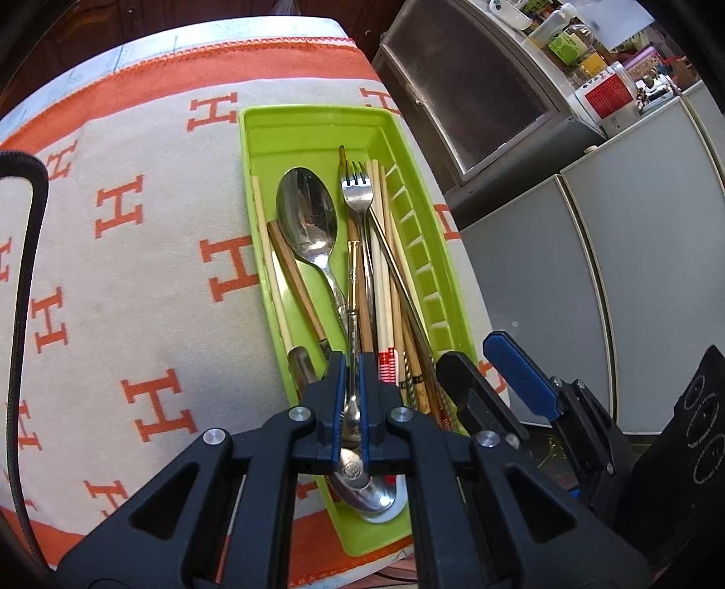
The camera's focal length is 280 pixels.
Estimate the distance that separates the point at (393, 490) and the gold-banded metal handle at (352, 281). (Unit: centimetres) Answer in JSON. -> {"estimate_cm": 13.8}
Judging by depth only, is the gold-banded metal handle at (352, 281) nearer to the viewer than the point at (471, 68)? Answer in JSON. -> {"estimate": true}
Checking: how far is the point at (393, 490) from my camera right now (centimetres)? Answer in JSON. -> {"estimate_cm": 13.8}
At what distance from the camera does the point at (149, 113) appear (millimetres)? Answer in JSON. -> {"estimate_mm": 159}
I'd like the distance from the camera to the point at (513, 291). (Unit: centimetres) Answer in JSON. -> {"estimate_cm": 57.0}
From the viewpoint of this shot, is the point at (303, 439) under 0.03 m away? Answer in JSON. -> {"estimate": false}
